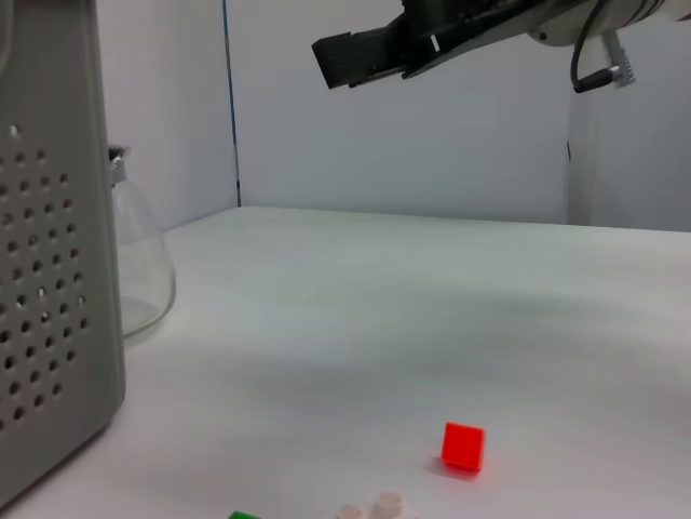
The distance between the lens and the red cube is 27 cm.
